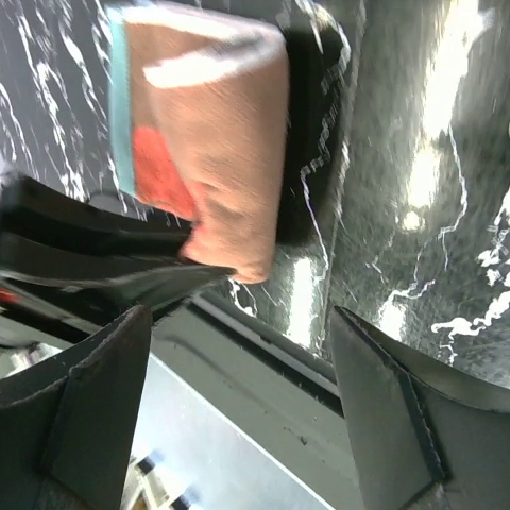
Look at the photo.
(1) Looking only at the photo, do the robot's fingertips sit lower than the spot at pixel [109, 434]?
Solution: No
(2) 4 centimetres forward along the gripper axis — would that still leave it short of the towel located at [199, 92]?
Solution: Yes
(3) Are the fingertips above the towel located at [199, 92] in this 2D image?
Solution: No
